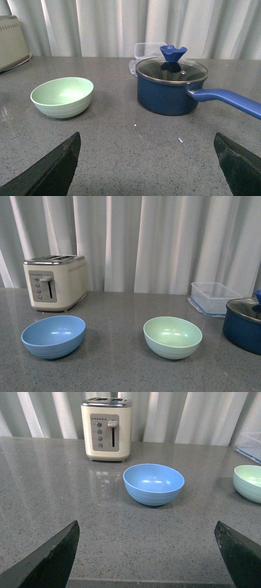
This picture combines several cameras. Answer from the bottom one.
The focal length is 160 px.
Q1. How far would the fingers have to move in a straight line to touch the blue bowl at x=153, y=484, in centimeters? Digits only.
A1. 33.4

